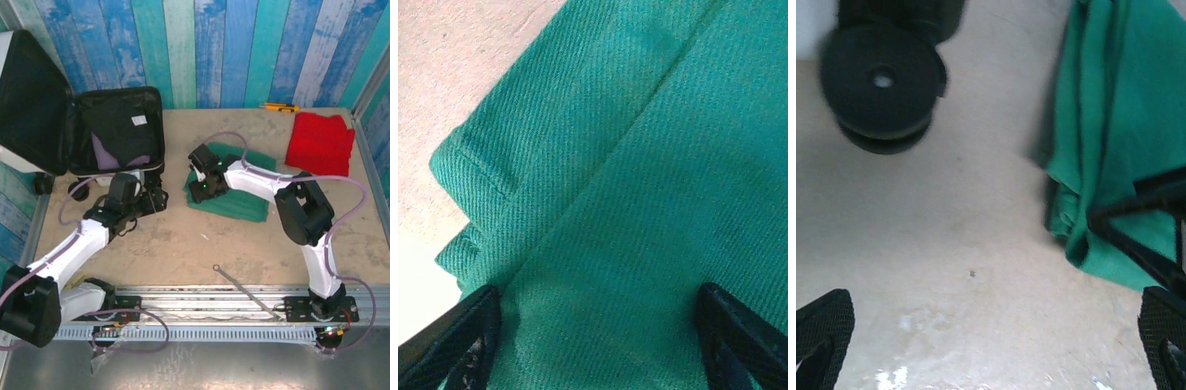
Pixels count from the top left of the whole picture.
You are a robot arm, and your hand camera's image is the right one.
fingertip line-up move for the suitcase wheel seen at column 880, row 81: Left 6 cm, up 5 cm.
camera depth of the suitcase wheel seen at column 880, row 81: 16 cm.
